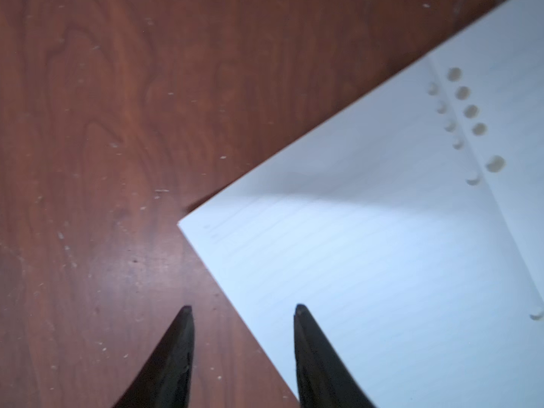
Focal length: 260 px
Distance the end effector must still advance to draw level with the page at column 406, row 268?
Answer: That'd be 4.6 centimeters.
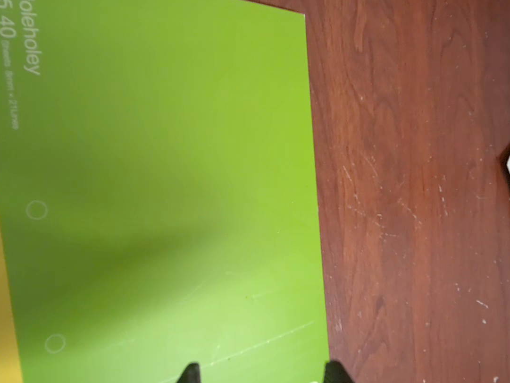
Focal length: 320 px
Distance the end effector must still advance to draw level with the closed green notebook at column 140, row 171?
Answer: That'd be 6.3 centimeters.
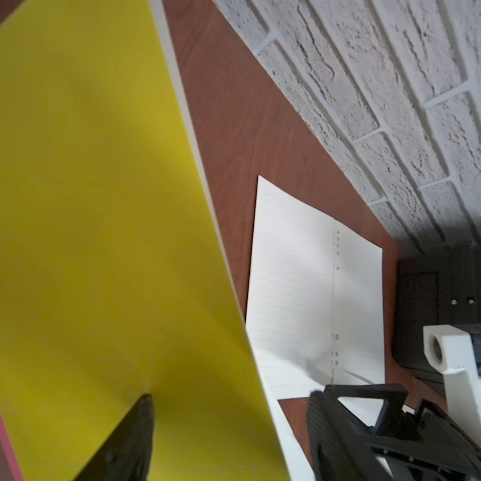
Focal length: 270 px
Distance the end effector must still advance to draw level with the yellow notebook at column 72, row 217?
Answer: That'd be 2.6 centimeters.
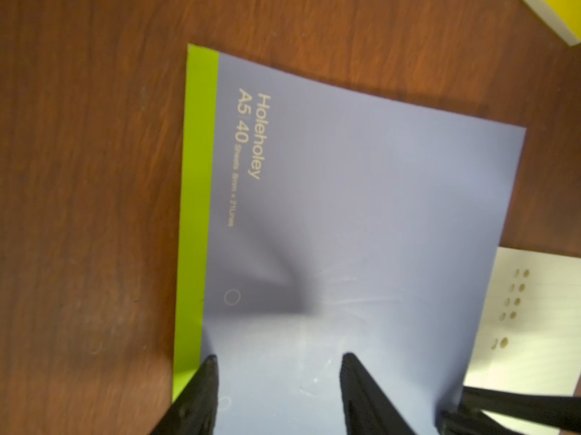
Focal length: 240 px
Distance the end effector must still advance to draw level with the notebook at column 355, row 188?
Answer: That'd be 4.2 centimeters.
